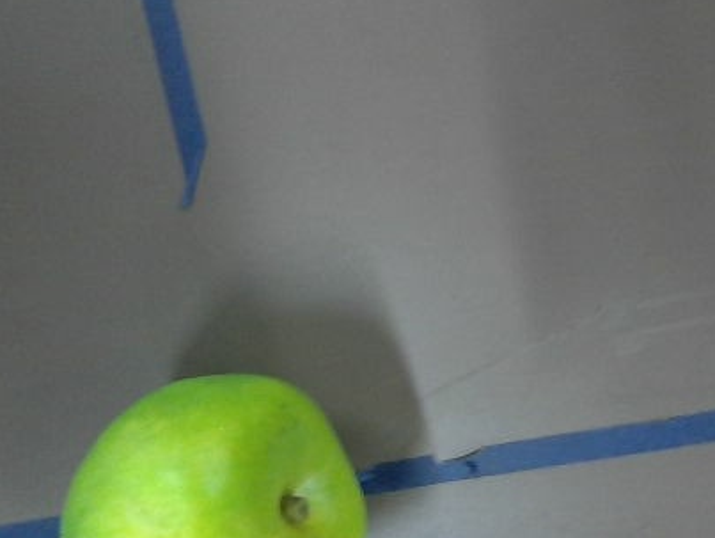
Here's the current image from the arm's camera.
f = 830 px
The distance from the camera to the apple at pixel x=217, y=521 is 217 mm.
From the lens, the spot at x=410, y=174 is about 255 mm away.
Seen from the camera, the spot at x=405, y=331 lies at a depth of 261 mm.
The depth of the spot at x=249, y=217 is 268 mm.
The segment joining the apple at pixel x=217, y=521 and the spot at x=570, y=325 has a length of 118 mm.
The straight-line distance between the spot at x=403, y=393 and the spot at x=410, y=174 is 69 mm.
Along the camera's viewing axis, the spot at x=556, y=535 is 257 mm out.
